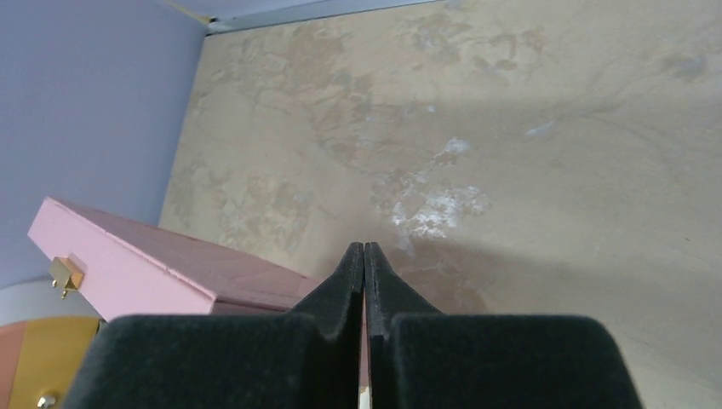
> the depth at the point at (x=276, y=26) in centimetres?
about 52.9cm
> Which one's further back, the point at (x=301, y=371) or the point at (x=123, y=280)?
the point at (x=123, y=280)
> camera to the point at (x=243, y=377) distance pls
Give it in centimetres.
about 3.1cm
> Estimate the camera's range to the point at (x=100, y=142). Give it in centimetres.
about 64.0cm
> Calculate the distance from the point at (x=100, y=142) to the point at (x=209, y=129). Give it in centimetres.
about 21.0cm
> Estimate depth: the point at (x=637, y=135). Give it in centimetres.
about 24.5cm
> If you measured straight from the point at (x=637, y=135) to the point at (x=123, y=280) with a ruler, what would you get in centimetres?
about 30.4cm
